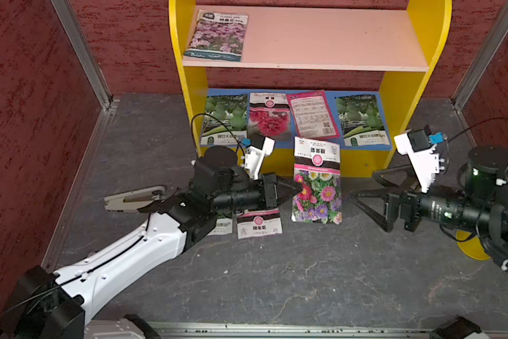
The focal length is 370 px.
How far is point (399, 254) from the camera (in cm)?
90.6
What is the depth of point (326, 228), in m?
0.954
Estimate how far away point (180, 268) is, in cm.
87.8
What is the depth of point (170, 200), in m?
0.612
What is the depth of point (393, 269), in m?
0.884
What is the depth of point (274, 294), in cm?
84.3
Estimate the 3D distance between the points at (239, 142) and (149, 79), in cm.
62.9
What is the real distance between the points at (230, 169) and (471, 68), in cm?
92.8
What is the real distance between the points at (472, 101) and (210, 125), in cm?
86.4
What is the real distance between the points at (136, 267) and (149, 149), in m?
0.645
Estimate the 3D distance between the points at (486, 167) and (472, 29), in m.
0.774
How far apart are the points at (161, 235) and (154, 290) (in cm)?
38.0
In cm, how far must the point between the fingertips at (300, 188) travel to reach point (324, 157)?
8.9
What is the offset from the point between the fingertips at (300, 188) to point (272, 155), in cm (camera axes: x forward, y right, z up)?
-2.0, -5.8, 6.8
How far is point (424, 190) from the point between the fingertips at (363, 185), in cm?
10.6
